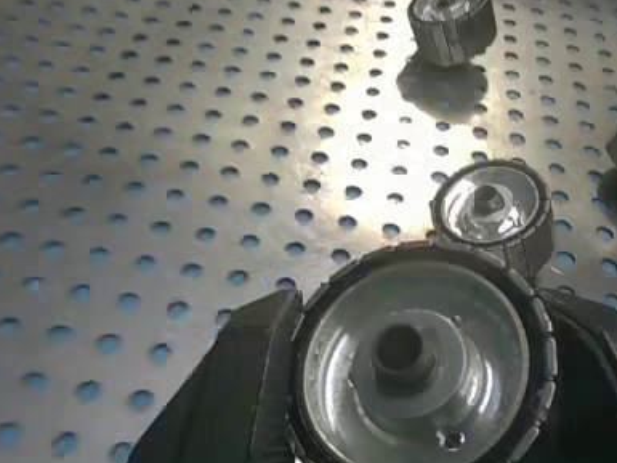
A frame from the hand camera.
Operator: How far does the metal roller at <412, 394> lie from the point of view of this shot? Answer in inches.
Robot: 3.5
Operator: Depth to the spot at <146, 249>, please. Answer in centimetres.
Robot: 20.5
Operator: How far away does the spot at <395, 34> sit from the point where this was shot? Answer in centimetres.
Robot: 29.6
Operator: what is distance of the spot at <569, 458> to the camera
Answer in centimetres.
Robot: 8.1
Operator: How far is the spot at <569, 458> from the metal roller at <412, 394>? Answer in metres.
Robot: 0.023
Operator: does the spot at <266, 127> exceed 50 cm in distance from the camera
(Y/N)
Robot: N.
